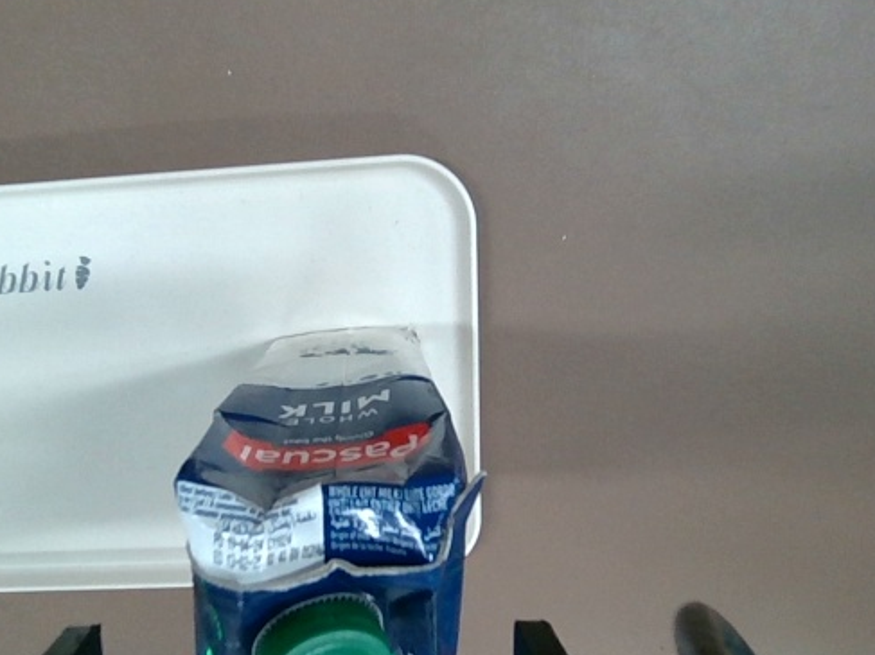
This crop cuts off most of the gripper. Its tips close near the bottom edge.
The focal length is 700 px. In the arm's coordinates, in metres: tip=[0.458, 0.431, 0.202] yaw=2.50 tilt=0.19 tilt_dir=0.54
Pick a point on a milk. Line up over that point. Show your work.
Milk: pixel (324, 485)
Spot straight below the gripper: (315, 601)
Error right in the picture ≈ 0.001 m
Error up in the picture ≈ 0.025 m
Picture right, in the arm's axes = (cos(yaw), sin(yaw)) = (cos(2.50), sin(2.50)) = (-0.801, 0.598)
Picture up, in the arm's axes = (-sin(yaw), cos(yaw)) = (-0.598, -0.801)
Move = error right × picture right + error up × picture up = 0.001 × (-0.801, 0.598) + 0.025 × (-0.598, -0.801) = (-0.016, -0.019) m
New position = tip + move = (0.458, 0.431) + (-0.016, -0.019) = (0.442, 0.412) m
Length of the move = √((-0.016)² + (-0.019)²) = 0.025 m
Already lined up (within 0.02 m)? 0.025 ≥ 0.02, so no
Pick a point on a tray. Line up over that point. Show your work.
Tray: pixel (81, 397)
Spot straight below the gripper: (315, 601)
Error right in the picture ≈ -0.141 m
Error up in the picture ≈ -0.005 m, ignoring height (the point only appears above the landing spot because of the viewpoint)
Picture right, in the arm's axes = (cos(yaw), sin(yaw)) = (cos(2.50), sin(2.50)) = (-0.801, 0.598)
Picture up, in the arm's axes = (-sin(yaw), cos(yaw)) = (-0.598, -0.801)
Move = error right × picture right + error up × picture up = -0.141 × (-0.801, 0.598) + (-0.005) × (-0.598, -0.801) = (0.116, -0.080) m
New position = tip + move = (0.458, 0.431) + (0.116, -0.080) = (0.574, 0.351) m
Length of the move = √(0.116² + (-0.080)²) = 0.141 m
Already lined up (within 0.02 m)? 0.141 ≥ 0.02, so no
